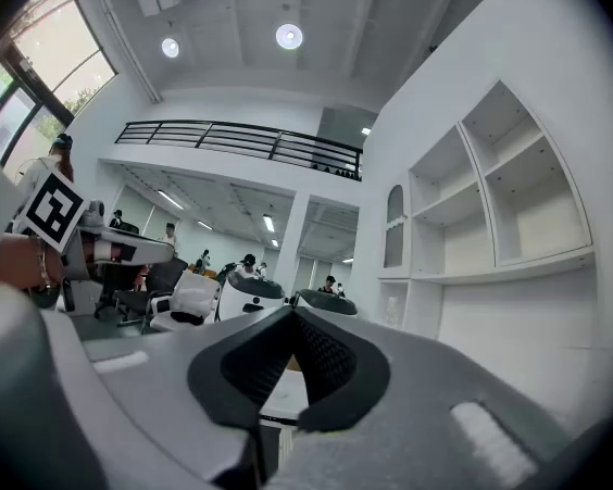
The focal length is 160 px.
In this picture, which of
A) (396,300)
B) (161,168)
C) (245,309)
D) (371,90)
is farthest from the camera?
(371,90)

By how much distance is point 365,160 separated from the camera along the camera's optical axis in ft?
7.808

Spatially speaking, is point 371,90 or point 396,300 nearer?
point 396,300

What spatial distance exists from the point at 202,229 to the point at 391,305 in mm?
6696

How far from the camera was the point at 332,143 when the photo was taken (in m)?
2.687

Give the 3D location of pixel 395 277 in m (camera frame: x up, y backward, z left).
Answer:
(-0.177, -0.815, -0.465)

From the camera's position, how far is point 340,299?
135.9cm

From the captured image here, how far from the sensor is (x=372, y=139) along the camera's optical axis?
7.091 ft

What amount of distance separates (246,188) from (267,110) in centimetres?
195.7

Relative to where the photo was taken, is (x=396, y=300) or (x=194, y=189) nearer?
(x=396, y=300)

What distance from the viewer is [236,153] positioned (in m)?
2.245

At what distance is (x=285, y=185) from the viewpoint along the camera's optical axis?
2240mm

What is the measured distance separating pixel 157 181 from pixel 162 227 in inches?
111.82

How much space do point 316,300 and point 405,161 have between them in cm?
142.7

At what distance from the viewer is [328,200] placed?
233.8 cm

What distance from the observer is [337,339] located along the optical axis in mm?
73

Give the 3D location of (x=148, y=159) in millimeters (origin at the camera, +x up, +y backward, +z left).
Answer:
(1547, -2027, 2959)

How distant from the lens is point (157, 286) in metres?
1.395

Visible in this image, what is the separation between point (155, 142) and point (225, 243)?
4.074 meters

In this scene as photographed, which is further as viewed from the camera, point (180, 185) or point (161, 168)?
point (180, 185)

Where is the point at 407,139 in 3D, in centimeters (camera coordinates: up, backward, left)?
(93.7, -120.6, -94.3)

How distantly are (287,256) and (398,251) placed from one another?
56.61 inches

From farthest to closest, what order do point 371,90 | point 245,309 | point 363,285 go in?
1. point 371,90
2. point 363,285
3. point 245,309
